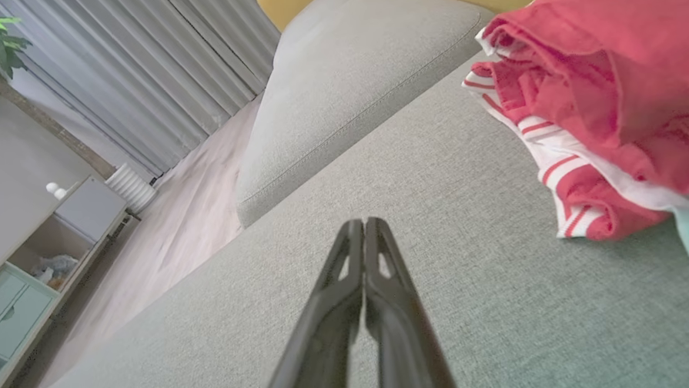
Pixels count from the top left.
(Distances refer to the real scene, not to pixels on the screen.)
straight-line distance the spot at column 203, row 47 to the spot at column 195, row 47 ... 0.07 m.
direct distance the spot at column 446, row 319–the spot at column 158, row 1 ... 3.81 m.
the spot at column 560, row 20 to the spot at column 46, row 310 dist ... 2.60 m.
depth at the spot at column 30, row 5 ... 3.14 m.
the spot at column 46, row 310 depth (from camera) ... 2.02 m.
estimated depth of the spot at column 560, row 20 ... 0.14 m.
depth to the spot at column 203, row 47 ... 3.42 m.
